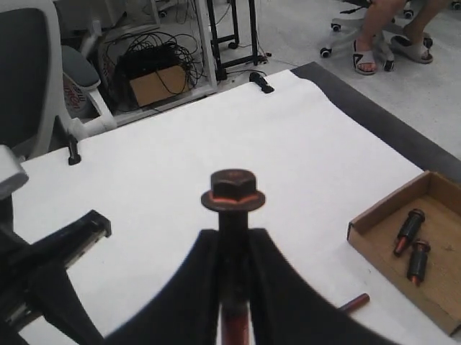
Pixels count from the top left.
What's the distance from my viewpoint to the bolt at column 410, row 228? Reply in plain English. Measured from the camera, the bolt at column 410, row 228 is 0.457m away.
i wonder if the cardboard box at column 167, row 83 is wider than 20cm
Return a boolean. false
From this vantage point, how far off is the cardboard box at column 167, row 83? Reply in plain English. From the viewpoint of this photo, the cardboard box at column 167, row 83 is 1.959m away.
